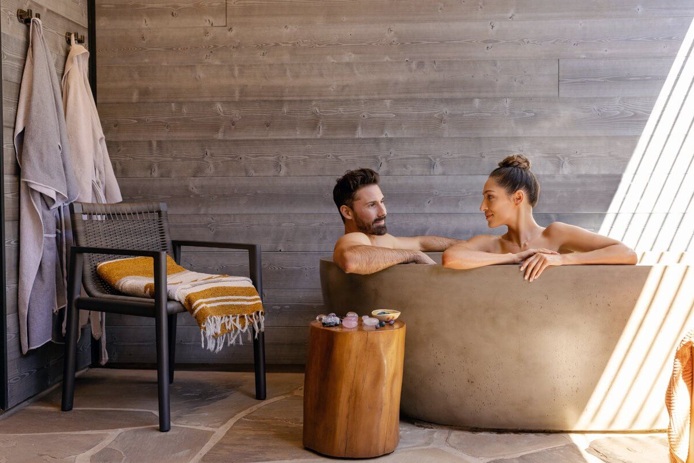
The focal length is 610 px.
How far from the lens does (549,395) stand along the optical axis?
7.19 ft

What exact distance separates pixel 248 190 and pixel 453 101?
118 cm

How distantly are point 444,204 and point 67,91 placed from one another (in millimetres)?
1945

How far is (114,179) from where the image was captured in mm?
3125

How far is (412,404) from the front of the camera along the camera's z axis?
233 cm

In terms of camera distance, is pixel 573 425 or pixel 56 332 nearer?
pixel 573 425

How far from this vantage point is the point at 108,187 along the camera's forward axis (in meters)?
3.10

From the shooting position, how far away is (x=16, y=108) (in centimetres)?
260

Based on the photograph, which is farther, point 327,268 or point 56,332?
point 56,332

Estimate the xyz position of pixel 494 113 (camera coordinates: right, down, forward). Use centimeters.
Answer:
(76, -61, 315)

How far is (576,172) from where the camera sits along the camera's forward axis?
313 cm

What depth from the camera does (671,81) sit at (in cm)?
308

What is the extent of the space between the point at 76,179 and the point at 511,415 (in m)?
2.19

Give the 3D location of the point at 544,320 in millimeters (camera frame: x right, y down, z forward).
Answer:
(692, 313, 2132)

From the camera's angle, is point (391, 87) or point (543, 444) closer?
point (543, 444)

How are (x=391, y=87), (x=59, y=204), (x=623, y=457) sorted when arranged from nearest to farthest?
(x=623, y=457)
(x=59, y=204)
(x=391, y=87)

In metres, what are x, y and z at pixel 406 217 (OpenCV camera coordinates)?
(0.31, -0.08, 3.20)

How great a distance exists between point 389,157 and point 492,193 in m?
0.81

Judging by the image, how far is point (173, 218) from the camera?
3297 millimetres

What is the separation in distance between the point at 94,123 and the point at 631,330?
260cm

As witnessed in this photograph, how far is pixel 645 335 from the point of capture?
6.95ft

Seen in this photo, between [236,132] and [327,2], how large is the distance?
0.84 meters

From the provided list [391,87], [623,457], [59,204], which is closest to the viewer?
[623,457]
